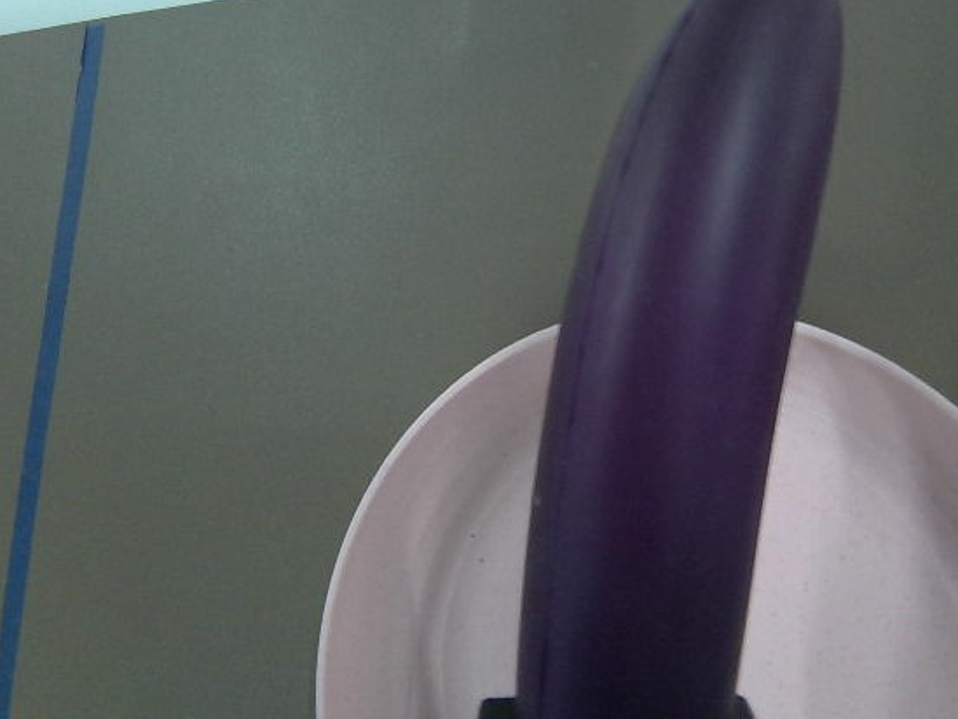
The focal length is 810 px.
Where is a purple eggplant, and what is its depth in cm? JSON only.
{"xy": [702, 220], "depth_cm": 8.9}
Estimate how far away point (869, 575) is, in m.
0.215
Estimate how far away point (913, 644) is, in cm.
20.9
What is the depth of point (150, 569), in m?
0.292
